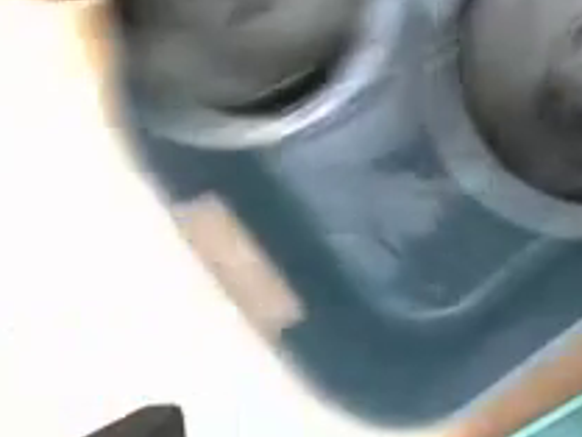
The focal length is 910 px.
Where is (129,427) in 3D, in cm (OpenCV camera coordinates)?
(-1.7, 2.2, 9.7)

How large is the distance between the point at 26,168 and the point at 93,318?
0.06 m

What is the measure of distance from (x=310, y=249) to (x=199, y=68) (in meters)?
0.16

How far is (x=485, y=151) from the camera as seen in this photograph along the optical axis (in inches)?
8.01

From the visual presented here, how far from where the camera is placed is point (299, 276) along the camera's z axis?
31.5 centimetres

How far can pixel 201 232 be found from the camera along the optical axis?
12.79 inches

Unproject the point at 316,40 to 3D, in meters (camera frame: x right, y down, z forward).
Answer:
(0.005, -0.030, 0.155)

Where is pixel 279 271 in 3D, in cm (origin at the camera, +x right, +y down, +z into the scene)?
(-0.3, 1.9, 31.7)

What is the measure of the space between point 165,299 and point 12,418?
0.07 metres

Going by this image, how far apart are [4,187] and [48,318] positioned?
50 mm

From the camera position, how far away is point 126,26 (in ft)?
0.54

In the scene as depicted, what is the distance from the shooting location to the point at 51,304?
0.34m

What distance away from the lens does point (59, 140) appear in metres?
0.34

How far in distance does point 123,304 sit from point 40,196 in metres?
0.05

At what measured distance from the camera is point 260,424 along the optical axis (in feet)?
1.06

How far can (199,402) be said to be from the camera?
1.076 ft

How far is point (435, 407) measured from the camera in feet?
0.78
